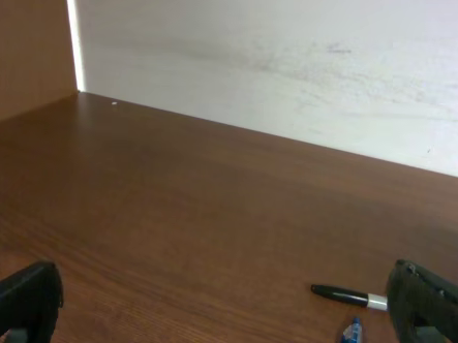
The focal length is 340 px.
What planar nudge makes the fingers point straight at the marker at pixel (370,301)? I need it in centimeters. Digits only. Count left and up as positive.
[-13.1, -18.1]
